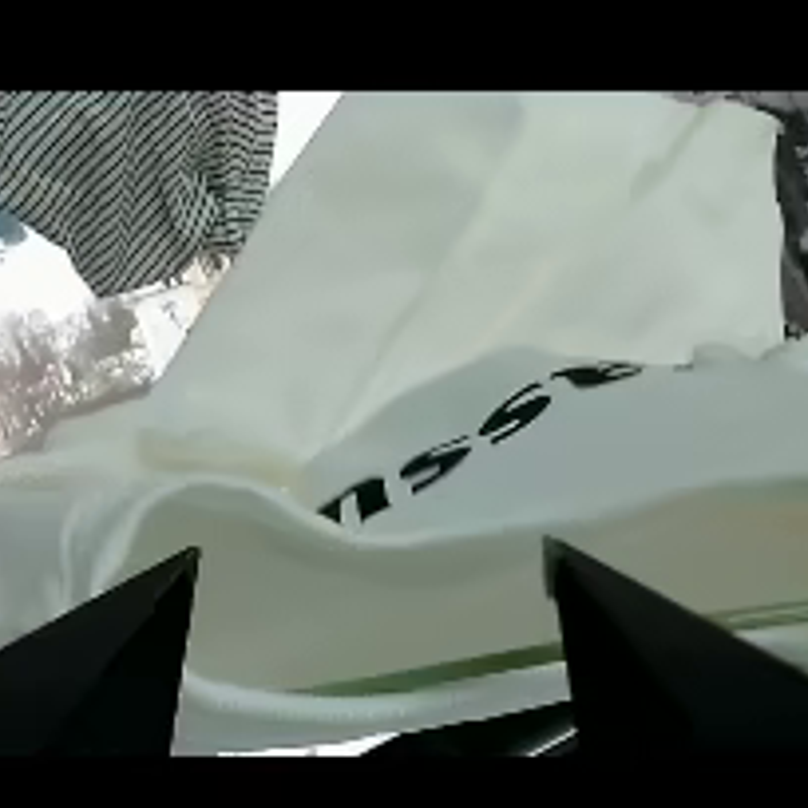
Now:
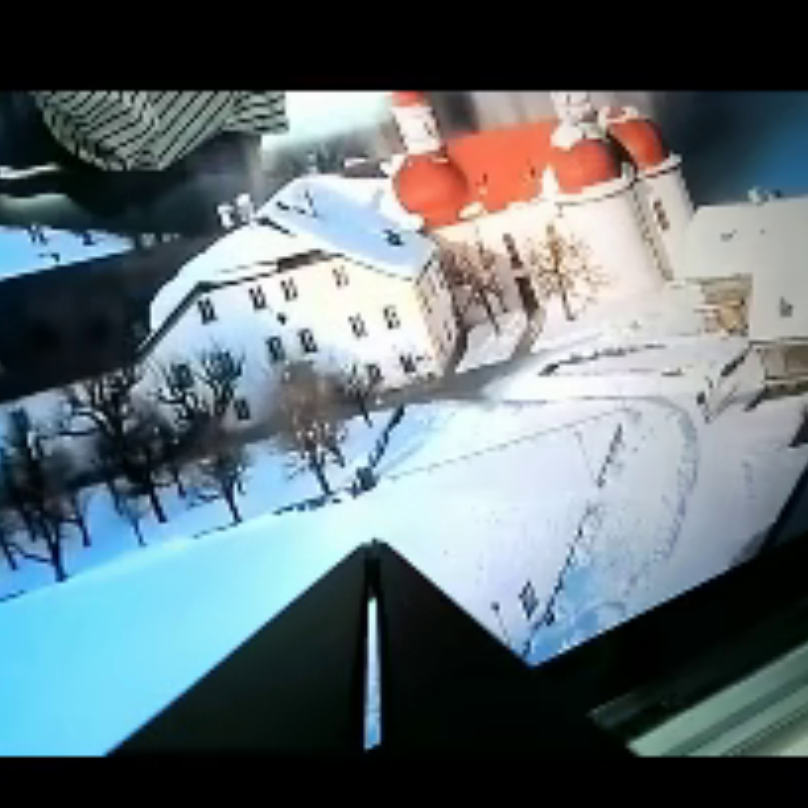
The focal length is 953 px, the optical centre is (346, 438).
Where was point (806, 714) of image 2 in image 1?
out of view
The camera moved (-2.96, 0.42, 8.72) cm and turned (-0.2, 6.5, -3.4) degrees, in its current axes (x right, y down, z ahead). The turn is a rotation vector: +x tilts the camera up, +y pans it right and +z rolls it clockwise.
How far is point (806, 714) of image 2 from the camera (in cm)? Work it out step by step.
Match in image 1: out of view, so can't triangulate
Estimated depth ≈ 54.4 cm
